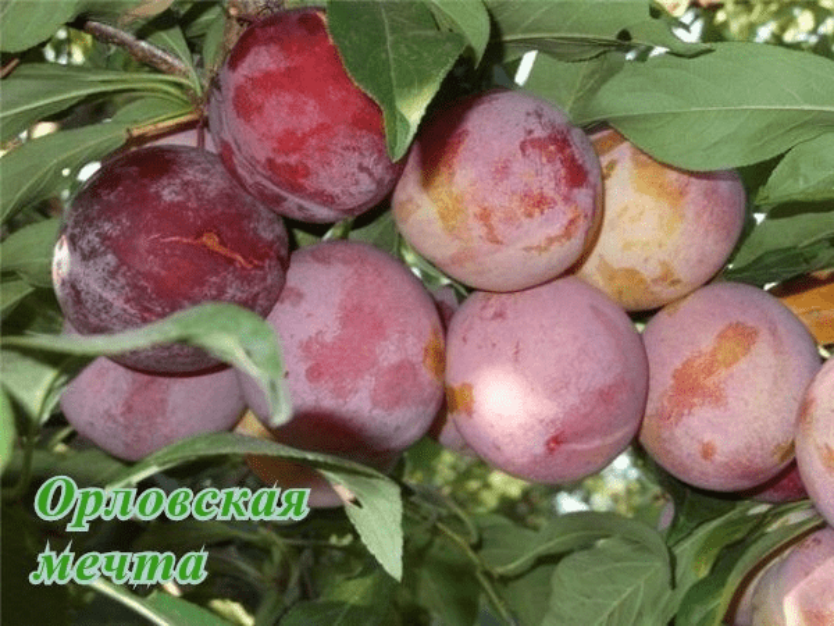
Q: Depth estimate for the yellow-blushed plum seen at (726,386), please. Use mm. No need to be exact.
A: approx. 346 mm
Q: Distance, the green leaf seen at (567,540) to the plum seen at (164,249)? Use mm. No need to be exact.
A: approx. 145 mm
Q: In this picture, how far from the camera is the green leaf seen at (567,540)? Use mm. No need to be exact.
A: approx. 418 mm
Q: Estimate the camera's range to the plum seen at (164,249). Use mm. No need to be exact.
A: approx. 314 mm
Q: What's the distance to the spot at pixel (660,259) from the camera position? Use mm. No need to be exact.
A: approx. 350 mm
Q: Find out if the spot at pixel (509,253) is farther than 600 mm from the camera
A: no
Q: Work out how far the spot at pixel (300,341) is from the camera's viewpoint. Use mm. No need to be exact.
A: approx. 329 mm
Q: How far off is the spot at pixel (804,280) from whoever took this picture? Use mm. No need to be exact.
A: approx. 369 mm
